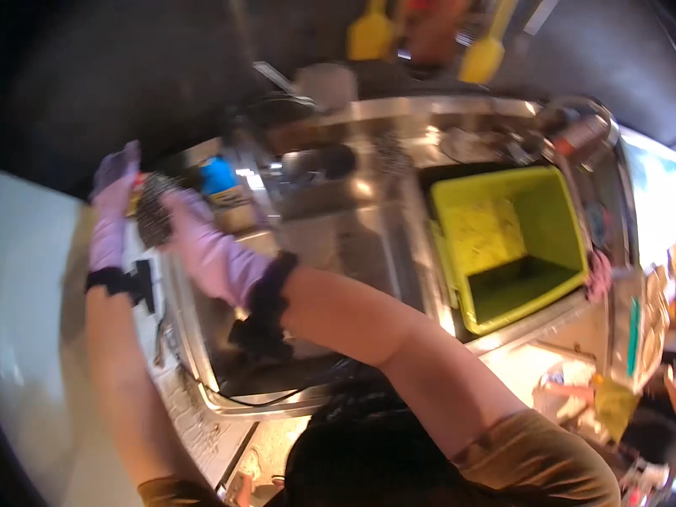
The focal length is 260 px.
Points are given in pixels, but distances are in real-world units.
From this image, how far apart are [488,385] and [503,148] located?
621 millimetres

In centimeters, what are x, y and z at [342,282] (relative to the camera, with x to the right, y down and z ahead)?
(0.4, 2.5, 22.6)

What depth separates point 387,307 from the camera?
0.690ft

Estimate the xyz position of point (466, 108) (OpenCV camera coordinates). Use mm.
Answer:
(281, -334, 470)

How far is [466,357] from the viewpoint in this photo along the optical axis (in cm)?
18.3

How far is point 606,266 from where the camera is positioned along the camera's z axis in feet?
1.449

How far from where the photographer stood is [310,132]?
1.388 ft

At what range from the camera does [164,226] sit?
26.5 centimetres

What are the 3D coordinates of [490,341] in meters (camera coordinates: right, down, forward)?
(0.337, 0.198, 0.486)

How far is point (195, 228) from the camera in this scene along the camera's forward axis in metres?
0.254

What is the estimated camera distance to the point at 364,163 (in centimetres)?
54.4

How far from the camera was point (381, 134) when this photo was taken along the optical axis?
52.2cm

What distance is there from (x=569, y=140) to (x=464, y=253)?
51.1cm

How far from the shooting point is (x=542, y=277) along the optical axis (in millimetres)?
686
